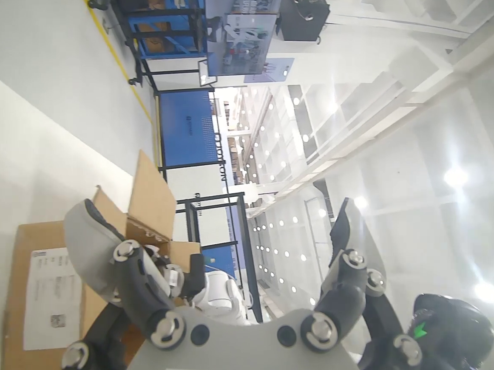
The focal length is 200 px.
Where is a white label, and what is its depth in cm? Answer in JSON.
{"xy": [53, 286], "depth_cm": 25.4}
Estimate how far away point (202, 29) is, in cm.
224.5
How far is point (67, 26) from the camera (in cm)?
129.7
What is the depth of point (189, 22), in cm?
222.6
